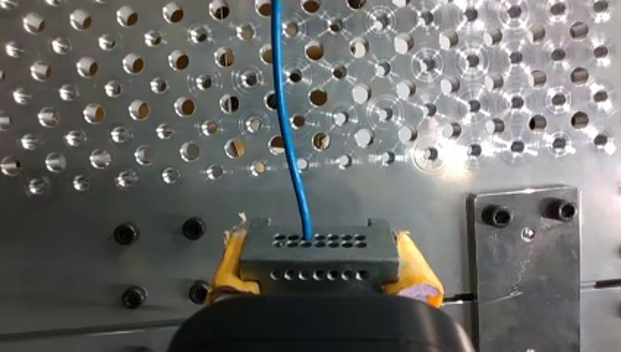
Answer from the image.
front-most of the connector at x=318, y=254, the spot at pixel x=325, y=94: connector at x=318, y=254
sensor-to-spot at pixel x=265, y=93 distance (inches): 7.8
depth at the spot at pixel x=35, y=19 (inches): 7.5
lens-to-spot at pixel x=141, y=294 distance (inches): 8.1
sensor-to-spot at pixel x=72, y=91 distance (inches): 7.7
camera-to-spot at pixel x=410, y=118 distance (inches): 8.0
depth reading for the spot at pixel x=144, y=154 (inches): 7.9
